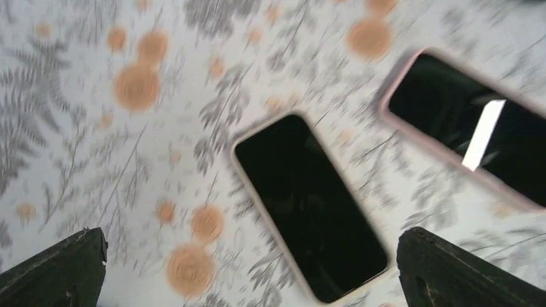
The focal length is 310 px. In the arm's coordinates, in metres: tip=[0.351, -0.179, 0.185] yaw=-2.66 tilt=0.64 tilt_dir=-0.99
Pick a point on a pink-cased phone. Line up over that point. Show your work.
Pink-cased phone: at (508, 194)
Spot straight below the gripper: (266, 214)
Offset right in the image: about 0.192 m
Offset up in the image: about 0.015 m
Image right, in the arm's axes = (cos(yaw), sin(yaw)) = (cos(-2.66), sin(-2.66)) = (-0.886, -0.463)
Image up, in the arm's axes = (-sin(yaw), cos(yaw)) = (0.463, -0.886)
Move = offset right * image right + offset up * image up = 0.192 * (-0.886, -0.463) + 0.015 * (0.463, -0.886) = (-0.163, -0.102) m
Goal = tip + move = (0.351, -0.179) + (-0.163, -0.102) = (0.188, -0.281) m
Length of the move = sqrt((-0.163)^2 + (-0.102)^2) = 0.192 m
Lined up before the move (within 0.02 m)? 0.192 >= 0.02, so no
